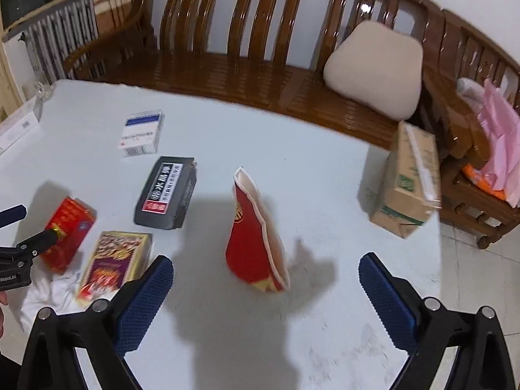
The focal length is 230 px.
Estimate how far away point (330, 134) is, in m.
0.357
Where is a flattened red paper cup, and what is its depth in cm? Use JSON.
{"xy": [257, 237], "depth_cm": 17.0}
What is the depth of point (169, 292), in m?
0.196
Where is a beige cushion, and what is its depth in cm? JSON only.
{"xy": [375, 71], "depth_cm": 75.6}
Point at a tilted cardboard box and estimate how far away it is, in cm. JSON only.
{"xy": [407, 184], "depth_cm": 20.0}
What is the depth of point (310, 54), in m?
1.028
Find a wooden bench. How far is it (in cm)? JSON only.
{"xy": [230, 26], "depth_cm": 97.0}
